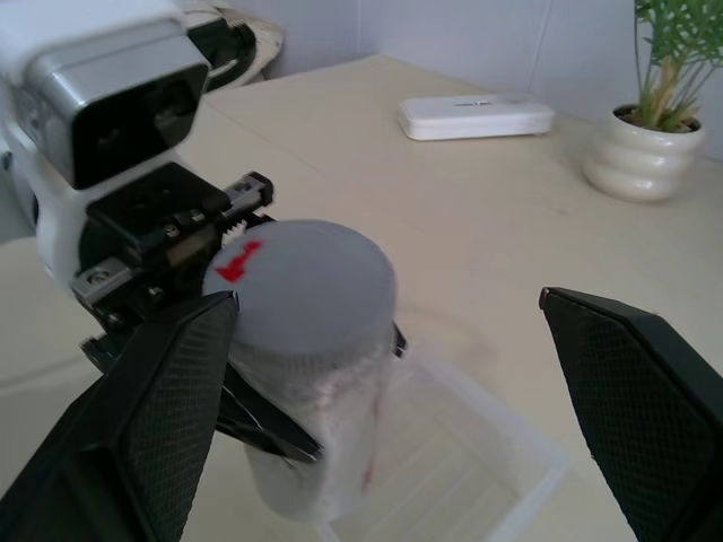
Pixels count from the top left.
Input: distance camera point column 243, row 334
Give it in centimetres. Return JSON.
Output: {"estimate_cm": 10.7}
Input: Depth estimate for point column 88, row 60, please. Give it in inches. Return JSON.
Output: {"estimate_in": 4.0}
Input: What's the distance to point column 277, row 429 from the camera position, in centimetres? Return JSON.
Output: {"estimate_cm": 11.9}
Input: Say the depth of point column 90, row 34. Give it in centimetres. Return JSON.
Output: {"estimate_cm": 10.2}
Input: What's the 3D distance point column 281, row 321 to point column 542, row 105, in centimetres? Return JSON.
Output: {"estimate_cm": 60.0}
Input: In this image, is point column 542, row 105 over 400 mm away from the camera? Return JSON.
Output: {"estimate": true}
